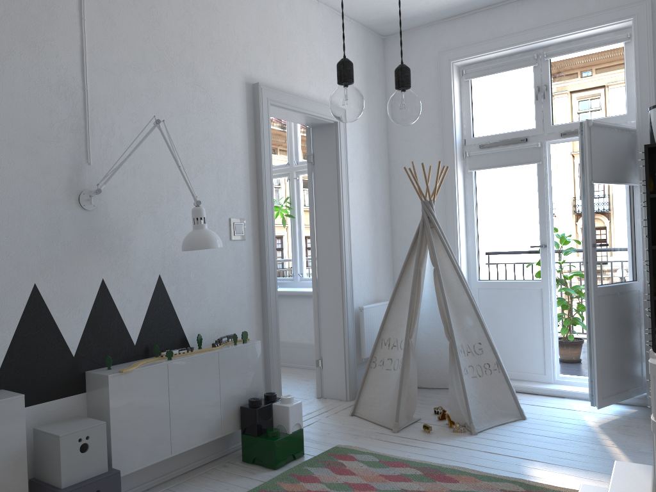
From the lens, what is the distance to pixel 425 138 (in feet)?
15.3

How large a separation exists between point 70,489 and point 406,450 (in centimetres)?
174

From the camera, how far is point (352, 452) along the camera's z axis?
3.12 meters

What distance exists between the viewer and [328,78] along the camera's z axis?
4175 mm

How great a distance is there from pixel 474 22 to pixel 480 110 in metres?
0.67

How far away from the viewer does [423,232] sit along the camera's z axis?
391cm

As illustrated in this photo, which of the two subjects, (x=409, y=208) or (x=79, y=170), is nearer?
(x=79, y=170)

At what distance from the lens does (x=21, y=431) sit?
2.15 m

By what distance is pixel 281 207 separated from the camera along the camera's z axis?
232 inches

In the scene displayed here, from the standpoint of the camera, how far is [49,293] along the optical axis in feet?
7.98

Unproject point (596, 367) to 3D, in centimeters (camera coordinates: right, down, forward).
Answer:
(166, 72, 353)

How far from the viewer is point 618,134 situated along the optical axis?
3706mm

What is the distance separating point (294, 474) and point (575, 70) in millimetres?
3355

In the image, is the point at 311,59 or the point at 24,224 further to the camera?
the point at 311,59

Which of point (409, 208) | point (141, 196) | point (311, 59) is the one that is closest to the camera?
point (141, 196)

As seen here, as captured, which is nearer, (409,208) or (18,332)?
(18,332)

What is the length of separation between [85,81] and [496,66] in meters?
3.08

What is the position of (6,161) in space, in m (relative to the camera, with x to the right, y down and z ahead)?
(-1.30, -0.36, 2.31)

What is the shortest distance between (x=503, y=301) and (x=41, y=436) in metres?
3.34

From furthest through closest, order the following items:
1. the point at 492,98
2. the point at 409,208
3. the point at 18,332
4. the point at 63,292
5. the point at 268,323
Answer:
the point at 409,208 → the point at 492,98 → the point at 268,323 → the point at 63,292 → the point at 18,332

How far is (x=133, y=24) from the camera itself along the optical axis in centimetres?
282

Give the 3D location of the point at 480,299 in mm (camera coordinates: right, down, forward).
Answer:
(1222, 391, 4545)

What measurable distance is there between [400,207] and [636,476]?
3.00 m
